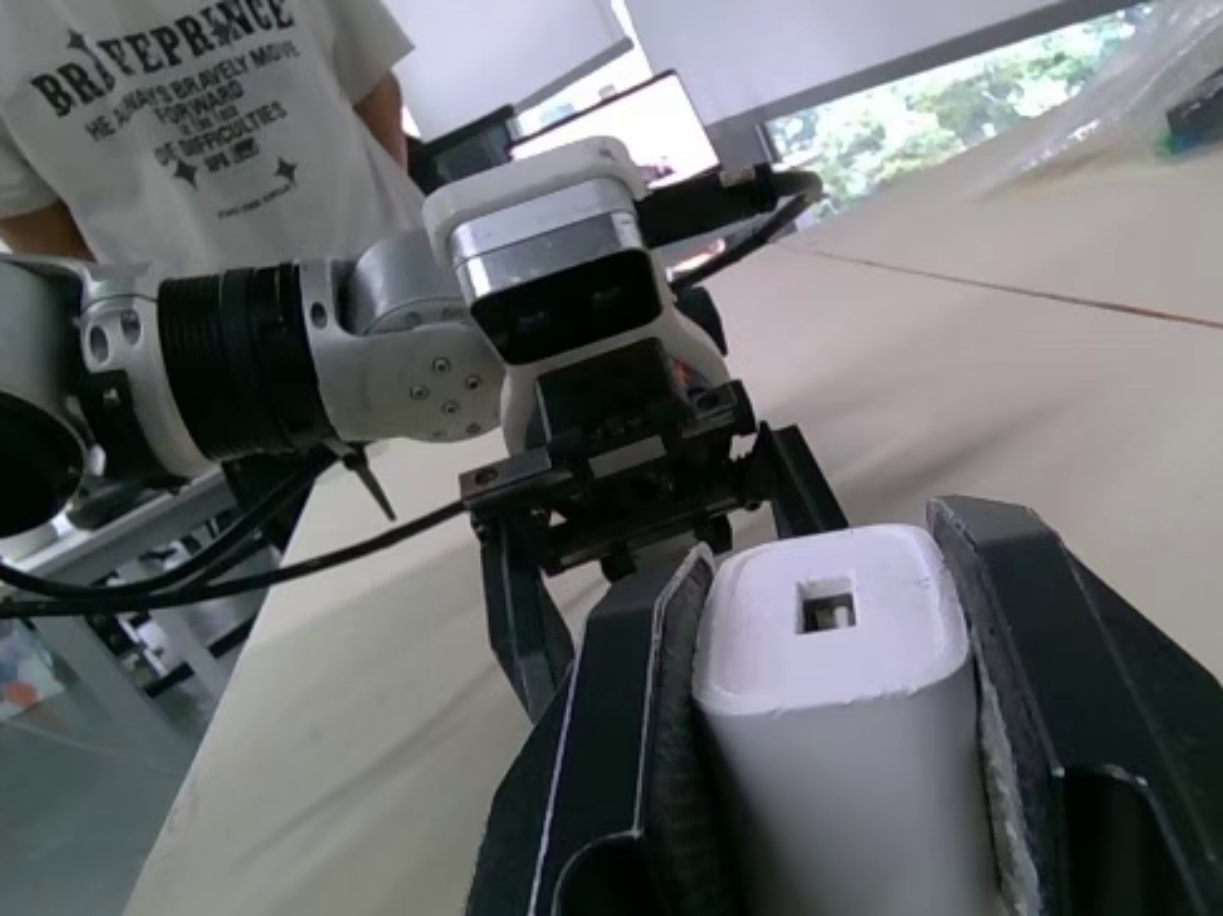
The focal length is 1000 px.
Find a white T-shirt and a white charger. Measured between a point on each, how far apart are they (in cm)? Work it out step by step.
White T-shirt: at (177, 64), depth ≈ 104.3 cm
White charger: at (841, 771), depth ≈ 7.2 cm
Difference in the image plane ≈ 78.7 cm
Depth difference = 104.3 - 7.2 = 97.1 cm
Total distance = √(difference in the image plane² + depth difference²) = √(78.7² + 97.1²) = 125.0 cm
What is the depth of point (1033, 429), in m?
0.32
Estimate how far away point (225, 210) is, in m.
1.10
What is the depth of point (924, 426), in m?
0.35
